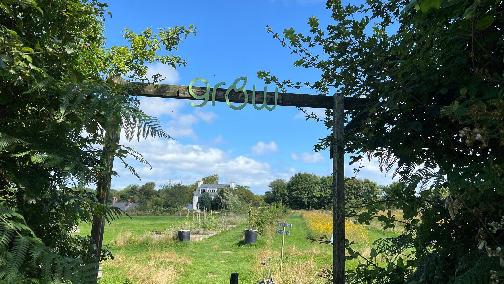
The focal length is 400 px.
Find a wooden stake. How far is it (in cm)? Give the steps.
Pixel: (338, 191)
Edges: (338, 93), (340, 282)
Size in pixels = sqrt((340 - 338)^2 + (282 - 93)^2) = 189 px
Physical size ≈ 233.6 cm
Distance = focal length * physical size / size in pixels = 400 * 233.6 / 189 = 494.4 cm
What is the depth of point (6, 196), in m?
3.271
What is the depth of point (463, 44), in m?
3.645
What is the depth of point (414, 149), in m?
3.832
